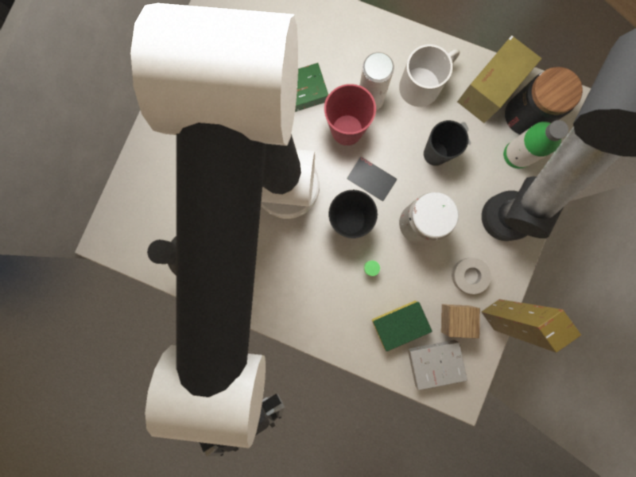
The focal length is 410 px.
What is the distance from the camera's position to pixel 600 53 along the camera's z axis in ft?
5.547

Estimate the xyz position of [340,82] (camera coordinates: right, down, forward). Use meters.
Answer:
(0.046, -0.314, 0.815)

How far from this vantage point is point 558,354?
112.2cm

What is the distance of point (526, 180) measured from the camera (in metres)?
0.667

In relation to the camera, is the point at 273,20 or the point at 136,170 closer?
the point at 273,20

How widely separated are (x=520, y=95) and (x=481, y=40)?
1177 millimetres

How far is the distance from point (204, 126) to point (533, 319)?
1.747 feet

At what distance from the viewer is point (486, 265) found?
2.492 ft

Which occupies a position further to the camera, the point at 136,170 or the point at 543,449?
the point at 543,449

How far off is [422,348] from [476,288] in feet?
0.497

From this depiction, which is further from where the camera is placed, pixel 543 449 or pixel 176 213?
pixel 543 449

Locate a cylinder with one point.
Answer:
(371,268)

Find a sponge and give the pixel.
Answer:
(401, 325)

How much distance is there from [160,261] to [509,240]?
2.009 feet

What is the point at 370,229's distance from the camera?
27.70 inches

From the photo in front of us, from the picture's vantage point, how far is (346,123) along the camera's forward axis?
0.804m

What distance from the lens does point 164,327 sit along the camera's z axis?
164.9 cm

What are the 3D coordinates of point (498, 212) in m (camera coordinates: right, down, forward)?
(0.334, -0.048, 0.748)

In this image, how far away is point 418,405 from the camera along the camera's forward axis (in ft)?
5.242

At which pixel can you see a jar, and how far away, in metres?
(544, 99), 0.680 metres
